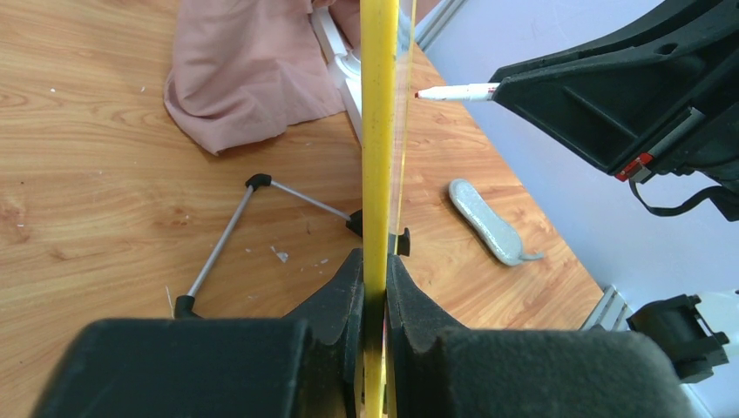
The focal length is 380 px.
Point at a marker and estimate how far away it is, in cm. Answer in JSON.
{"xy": [471, 91], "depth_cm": 21.0}
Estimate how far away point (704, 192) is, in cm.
25.9
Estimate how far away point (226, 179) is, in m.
0.326
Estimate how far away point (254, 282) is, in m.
0.285
